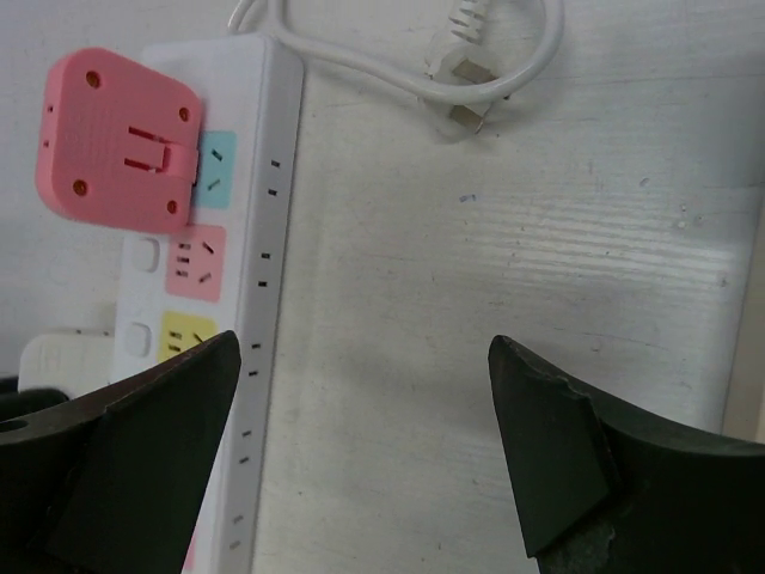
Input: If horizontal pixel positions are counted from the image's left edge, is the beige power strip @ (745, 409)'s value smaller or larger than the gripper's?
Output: larger
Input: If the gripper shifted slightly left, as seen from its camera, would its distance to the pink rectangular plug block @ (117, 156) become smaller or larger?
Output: smaller
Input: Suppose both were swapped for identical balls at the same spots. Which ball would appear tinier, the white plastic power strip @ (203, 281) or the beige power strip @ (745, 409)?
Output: the white plastic power strip
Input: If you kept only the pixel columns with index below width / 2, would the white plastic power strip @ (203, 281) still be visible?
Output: yes
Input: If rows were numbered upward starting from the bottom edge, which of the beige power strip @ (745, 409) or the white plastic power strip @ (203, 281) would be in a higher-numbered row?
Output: the white plastic power strip
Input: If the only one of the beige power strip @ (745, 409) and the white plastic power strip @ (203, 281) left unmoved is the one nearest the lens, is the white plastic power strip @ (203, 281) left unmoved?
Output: no
